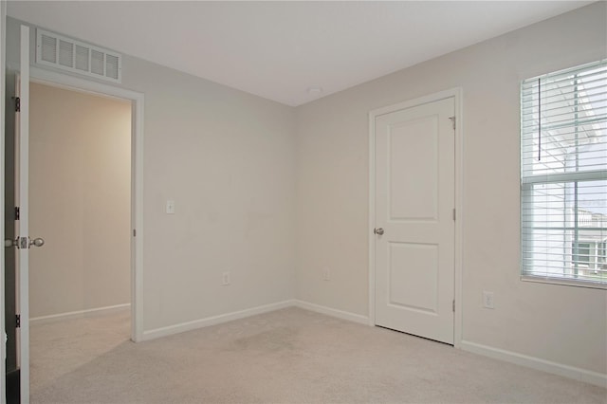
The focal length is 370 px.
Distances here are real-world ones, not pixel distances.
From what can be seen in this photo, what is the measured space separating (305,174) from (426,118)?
161cm

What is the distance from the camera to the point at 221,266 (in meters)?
3.70

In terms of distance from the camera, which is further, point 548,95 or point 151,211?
point 151,211

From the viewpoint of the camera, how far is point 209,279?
141 inches

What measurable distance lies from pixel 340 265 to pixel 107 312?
2.59 meters

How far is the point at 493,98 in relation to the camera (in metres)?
2.77

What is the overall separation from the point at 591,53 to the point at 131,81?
11.1 ft

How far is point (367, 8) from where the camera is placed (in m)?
2.36

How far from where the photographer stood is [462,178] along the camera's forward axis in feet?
9.64

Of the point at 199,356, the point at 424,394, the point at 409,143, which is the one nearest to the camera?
the point at 424,394

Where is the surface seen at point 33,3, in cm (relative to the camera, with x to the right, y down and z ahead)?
(-171, -126, 233)

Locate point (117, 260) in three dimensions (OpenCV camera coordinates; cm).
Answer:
(-211, 66, 416)

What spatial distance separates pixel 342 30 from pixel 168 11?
119cm

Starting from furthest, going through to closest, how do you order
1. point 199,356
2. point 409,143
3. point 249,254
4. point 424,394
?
point 249,254 → point 409,143 → point 199,356 → point 424,394

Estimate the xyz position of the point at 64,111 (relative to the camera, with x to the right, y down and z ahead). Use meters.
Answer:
(-2.49, -0.95, 3.85)

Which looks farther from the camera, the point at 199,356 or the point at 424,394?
the point at 199,356

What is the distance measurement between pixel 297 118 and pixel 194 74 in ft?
4.55

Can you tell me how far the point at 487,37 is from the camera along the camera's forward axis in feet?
9.07

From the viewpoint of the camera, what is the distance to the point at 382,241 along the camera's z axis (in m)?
3.52

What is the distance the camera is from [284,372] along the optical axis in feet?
8.19

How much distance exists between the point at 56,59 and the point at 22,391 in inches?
86.8

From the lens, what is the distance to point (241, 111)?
3916mm

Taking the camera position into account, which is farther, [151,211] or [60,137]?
[60,137]
